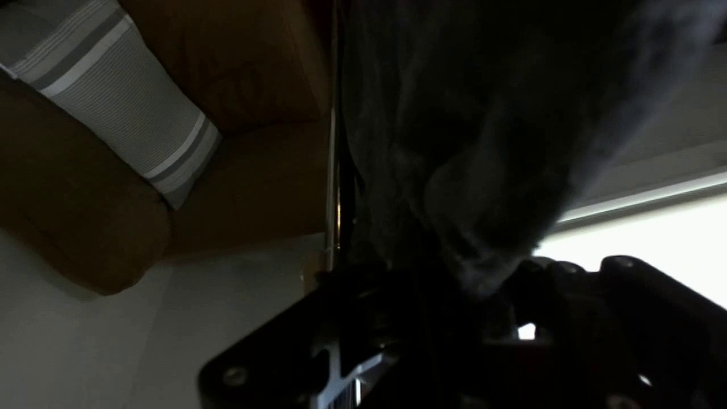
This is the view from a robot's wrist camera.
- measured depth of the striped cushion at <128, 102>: 4ft
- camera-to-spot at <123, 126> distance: 4ft
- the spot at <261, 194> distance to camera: 4ft
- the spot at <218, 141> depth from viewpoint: 5ft
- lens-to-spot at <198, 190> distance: 5ft
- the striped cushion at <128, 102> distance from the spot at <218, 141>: 1ft
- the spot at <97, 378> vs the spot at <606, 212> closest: the spot at <606, 212>
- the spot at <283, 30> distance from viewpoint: 4ft
